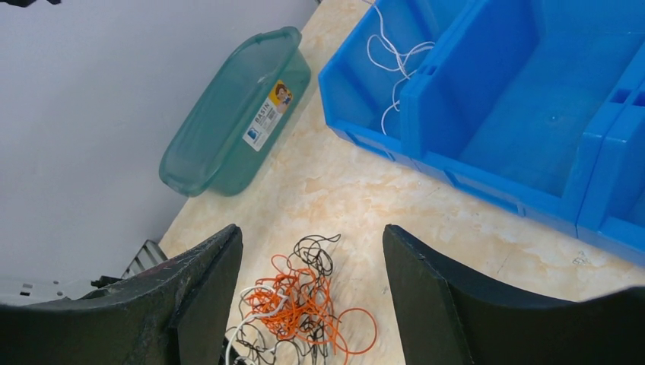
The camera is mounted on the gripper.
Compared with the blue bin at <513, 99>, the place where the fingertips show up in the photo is lower.
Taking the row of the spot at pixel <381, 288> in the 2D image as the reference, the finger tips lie above it.
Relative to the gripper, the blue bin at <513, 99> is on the right.
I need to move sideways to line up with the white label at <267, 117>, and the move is 90 millimetres to the left.
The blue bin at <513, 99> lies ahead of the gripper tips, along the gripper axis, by 225 millimetres.
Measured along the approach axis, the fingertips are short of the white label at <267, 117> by 375 millimetres.
